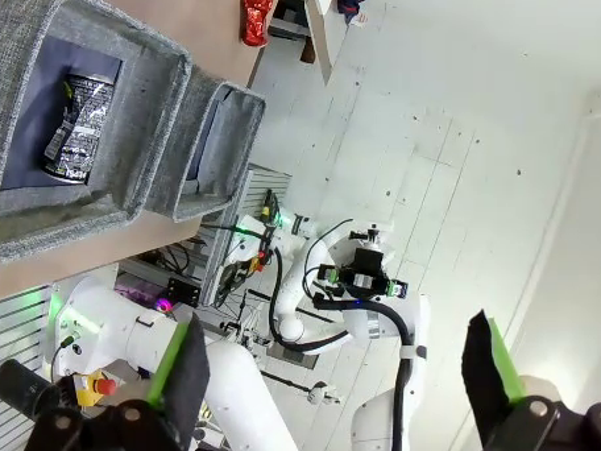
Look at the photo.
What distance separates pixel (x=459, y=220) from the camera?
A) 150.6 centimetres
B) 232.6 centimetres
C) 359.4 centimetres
C
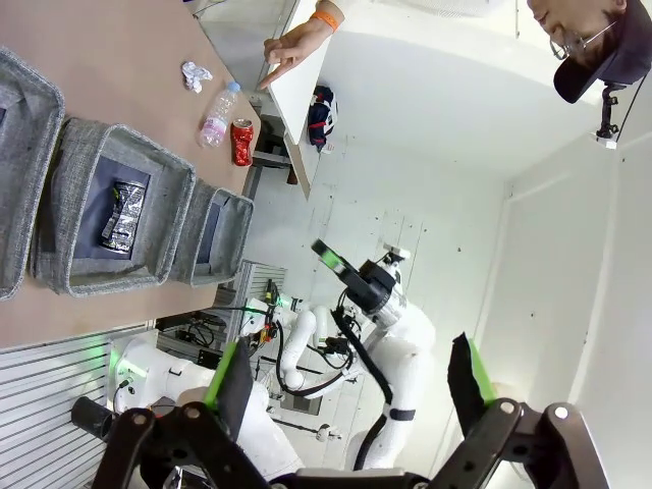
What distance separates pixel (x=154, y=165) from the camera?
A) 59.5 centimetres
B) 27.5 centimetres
A
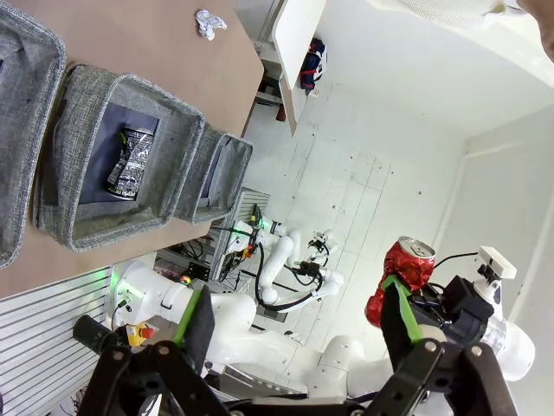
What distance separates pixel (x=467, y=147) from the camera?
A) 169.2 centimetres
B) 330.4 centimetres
B
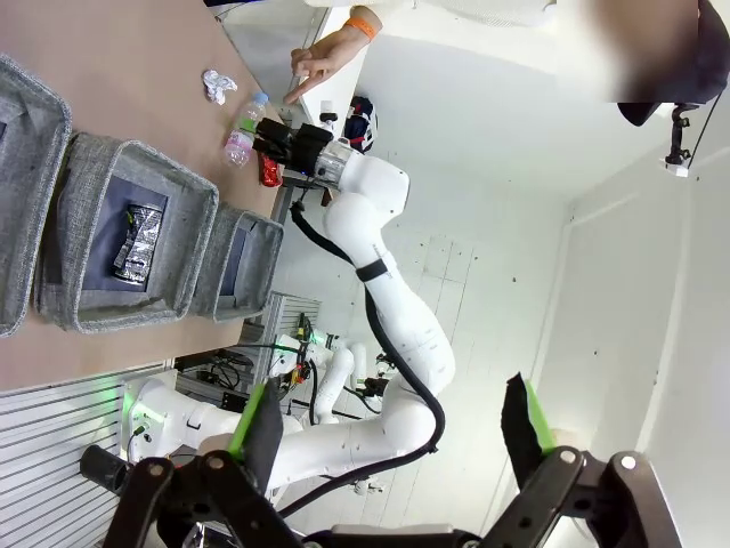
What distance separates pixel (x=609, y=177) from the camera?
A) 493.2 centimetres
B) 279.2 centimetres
B
